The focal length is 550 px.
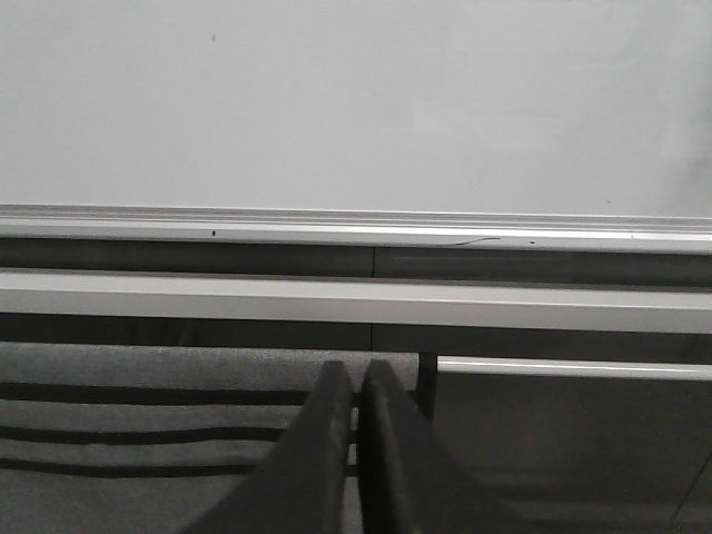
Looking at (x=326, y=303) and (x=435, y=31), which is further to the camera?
(x=326, y=303)

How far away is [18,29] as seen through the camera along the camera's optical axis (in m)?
0.235

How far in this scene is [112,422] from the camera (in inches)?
14.72

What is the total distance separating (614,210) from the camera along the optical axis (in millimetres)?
273

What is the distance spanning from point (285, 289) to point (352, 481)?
20.8 centimetres

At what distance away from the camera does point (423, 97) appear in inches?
9.62

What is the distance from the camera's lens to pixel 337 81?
242 mm

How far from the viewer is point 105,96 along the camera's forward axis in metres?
0.251

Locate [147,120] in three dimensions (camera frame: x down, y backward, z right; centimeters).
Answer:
(-5.8, -25.7, -9.7)

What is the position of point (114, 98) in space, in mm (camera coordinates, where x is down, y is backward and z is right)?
(-66, -251, -110)

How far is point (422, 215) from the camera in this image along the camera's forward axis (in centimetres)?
27.9

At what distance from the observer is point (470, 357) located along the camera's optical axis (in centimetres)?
34.6

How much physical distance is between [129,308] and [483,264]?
20.3 centimetres

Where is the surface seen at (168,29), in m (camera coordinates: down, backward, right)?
(-0.091, -0.233, -0.079)

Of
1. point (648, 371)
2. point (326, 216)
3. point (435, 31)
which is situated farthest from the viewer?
point (648, 371)

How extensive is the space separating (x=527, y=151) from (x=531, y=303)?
9.1cm

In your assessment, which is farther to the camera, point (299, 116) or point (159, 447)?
point (159, 447)

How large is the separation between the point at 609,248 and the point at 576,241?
0.70 inches

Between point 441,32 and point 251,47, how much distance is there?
80mm

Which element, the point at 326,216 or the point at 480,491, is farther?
the point at 326,216

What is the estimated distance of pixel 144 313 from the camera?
319 mm

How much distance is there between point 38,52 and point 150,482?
314mm

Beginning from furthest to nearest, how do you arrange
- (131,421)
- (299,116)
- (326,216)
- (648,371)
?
1. (131,421)
2. (648,371)
3. (326,216)
4. (299,116)
